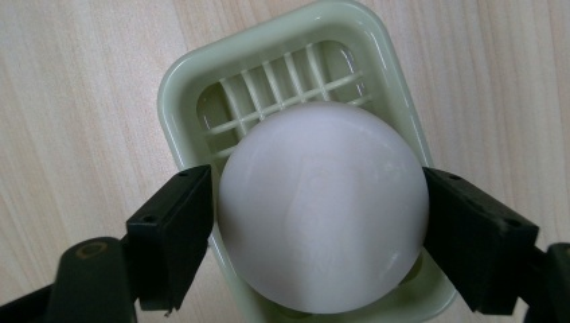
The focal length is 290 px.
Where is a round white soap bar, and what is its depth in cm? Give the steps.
Location: (323, 198)
Opposite edges: (218, 207), (428, 207)
Span in the image = 428 - 218 = 210 px
True span ≈ 5.5 cm
Distance from the camera = focal length · true span / span in the image = 290 · 5.5 / 210 = 7.6 cm
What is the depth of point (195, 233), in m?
0.079
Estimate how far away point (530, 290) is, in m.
0.061
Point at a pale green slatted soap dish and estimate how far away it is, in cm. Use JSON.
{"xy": [315, 55], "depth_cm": 11.8}
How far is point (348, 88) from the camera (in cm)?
11.9
